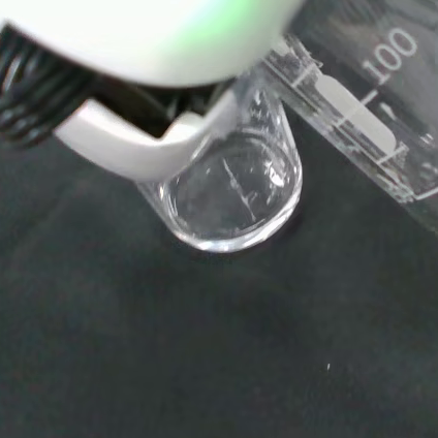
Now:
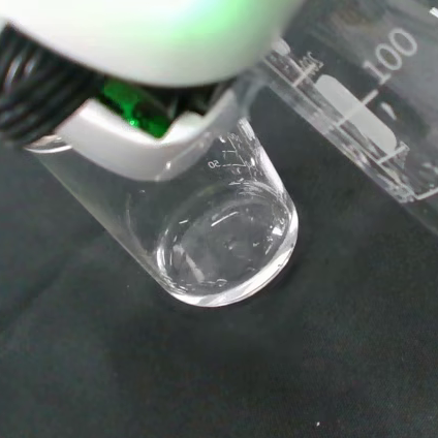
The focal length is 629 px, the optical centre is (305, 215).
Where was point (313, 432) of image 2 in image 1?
[319, 372]
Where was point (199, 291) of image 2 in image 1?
[204, 236]
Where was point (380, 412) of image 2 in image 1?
[380, 357]
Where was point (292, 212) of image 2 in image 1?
[298, 166]
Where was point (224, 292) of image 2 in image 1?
[229, 240]
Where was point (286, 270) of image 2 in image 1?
[291, 222]
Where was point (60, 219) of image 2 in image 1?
[51, 150]
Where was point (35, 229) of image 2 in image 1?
[25, 158]
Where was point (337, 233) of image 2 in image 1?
[339, 190]
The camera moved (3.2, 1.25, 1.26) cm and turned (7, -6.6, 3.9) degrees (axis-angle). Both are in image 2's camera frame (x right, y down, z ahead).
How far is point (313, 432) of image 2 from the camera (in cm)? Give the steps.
Same point in image 1: (319, 372)
Lens distortion: small
Corrected for the turn = (319, 372) rotated by (-7, 6.6, -3.9) degrees = (408, 455)
Disparity in x = 408 − 313 = 95 px
Pixels from centre = 408 − 305 = 103 px
Depth = (focal length × move right − pixels from centre × move ahead) ÷ disparity = (629 × 3.2 − 103 × 1.26) ÷ 95 = (2012.8 − 129.78) ÷ 95 = 1883.02 ÷ 95 = 19.8 cm
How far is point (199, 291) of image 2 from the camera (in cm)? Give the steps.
Same point in image 1: (204, 236)
Lens distortion: small
Corrected for the turn = (204, 236) rotated by (-7, 6.6, -3.9) degrees = (281, 317)
Disparity in x = 281 − 199 = 82 px
Pixels from centre = 281 − 305 = -24 px
Depth = (focal length × move right − pixels from centre × move ahead) ÷ disparity = (629 × 3.2 − (-24) × 1.26) ÷ 82 = (2012.8 − (-30.24)) ÷ 82 = 2043.04 ÷ 82 = 24.9 cm
